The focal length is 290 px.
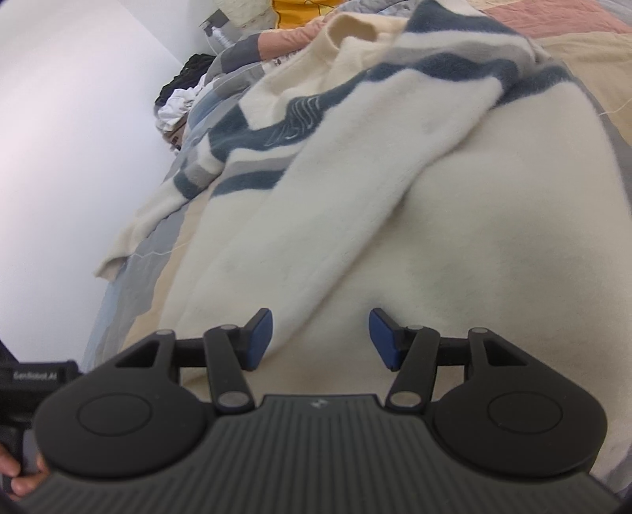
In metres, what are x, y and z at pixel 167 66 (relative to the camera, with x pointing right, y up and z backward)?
(-0.863, 1.012, -1.262)

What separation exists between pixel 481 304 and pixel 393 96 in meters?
0.189

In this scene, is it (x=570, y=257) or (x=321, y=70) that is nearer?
(x=570, y=257)

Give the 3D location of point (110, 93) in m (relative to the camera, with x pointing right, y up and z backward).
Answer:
(-0.992, 0.717, -0.974)

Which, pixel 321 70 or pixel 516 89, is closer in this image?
pixel 516 89

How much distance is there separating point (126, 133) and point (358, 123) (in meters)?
1.308

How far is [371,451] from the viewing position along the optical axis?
0.136 ft

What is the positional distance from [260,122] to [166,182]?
23.6 cm

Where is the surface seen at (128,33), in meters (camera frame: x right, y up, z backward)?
(-1.050, 1.164, -1.020)

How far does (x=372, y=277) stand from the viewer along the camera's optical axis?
0.165 meters

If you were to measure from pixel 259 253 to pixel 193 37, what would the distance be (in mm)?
1619

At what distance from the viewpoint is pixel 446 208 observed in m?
0.148

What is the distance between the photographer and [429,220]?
154 millimetres

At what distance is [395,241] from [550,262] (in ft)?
0.289

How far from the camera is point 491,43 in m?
0.195

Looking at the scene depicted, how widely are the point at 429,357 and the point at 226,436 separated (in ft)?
0.185

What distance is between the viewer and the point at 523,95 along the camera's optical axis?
0.163 meters

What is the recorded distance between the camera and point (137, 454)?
0.113 feet

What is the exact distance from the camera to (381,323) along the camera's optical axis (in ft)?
0.362

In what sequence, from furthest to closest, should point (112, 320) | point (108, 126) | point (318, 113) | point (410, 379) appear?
point (108, 126) → point (112, 320) → point (318, 113) → point (410, 379)

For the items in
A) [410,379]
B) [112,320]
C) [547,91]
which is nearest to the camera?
[410,379]

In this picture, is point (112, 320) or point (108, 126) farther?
point (108, 126)

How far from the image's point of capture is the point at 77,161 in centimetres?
85.4
